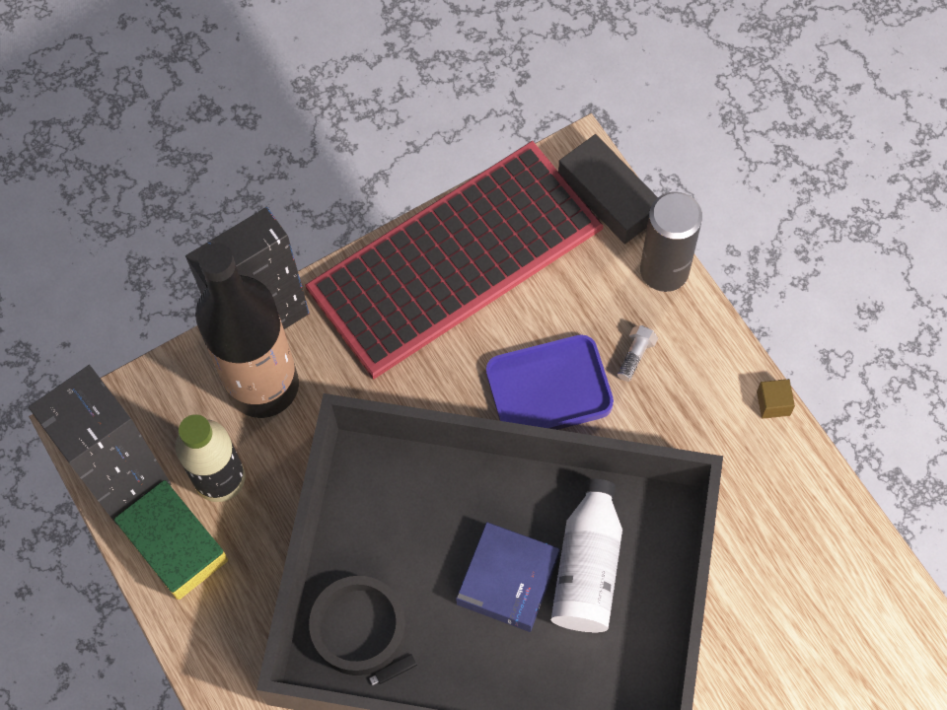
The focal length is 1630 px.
Query: Say how far the box at (508, 577) is from the bottle at (589, 561). Use feet. Just the number.
Result: 0.3
Query: how much further back is the point at (88, 554) compared to the bottle at (589, 561)
Use feet. Just the number.
Result: 3.1
Query: Which has the lower depth value, the point at (784, 165) or the box at (508, 577)?
Result: box at (508, 577)
Query: Not the pixel distance, the real one: how far is the cube at (775, 398) from the point at (880, 153) in feet? Just the number.
Result: 4.0
Query: Which is the far one, the point at (827, 116) or the point at (356, 453)?
Result: point at (827, 116)
Query: The point at (880, 153) or the cube at (775, 398), farther from camera?
Result: point at (880, 153)
